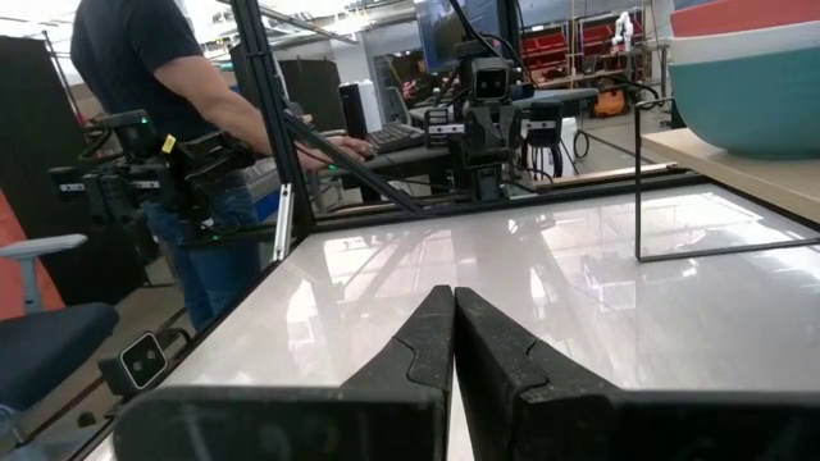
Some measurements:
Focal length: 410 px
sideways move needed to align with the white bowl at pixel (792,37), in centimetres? 21.5 centimetres to the right
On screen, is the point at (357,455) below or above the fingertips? below
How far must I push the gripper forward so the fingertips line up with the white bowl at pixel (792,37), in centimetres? 17.3 centimetres
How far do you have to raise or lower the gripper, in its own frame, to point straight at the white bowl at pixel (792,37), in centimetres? 7.8 centimetres up
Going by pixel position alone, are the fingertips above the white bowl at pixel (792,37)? no
